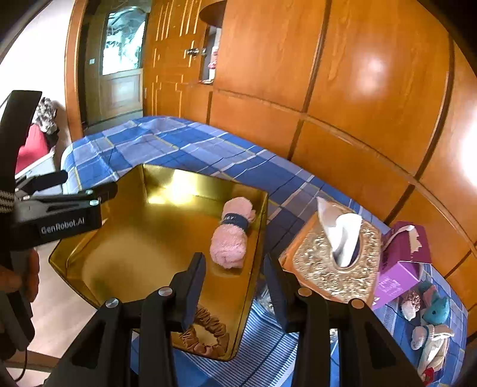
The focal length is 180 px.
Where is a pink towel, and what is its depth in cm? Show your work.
Pixel: (229, 238)
Endpoints: (216, 228), (246, 235)
Apparent span = sqrt((246 - 216)^2 + (235 - 228)^2) = 31 px
True span ≈ 4.5 cm
Distance from the camera = focal length * true span / apparent span = 180 * 4.5 / 31 = 26.1 cm
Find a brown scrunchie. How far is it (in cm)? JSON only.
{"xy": [211, 323], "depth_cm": 18.6}
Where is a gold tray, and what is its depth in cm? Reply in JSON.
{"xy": [163, 215], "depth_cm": 31.8}
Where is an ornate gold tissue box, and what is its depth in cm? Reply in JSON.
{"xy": [309, 258], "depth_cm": 16.9}
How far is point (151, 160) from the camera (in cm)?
45.4
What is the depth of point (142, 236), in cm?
27.8
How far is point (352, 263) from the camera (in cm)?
16.1
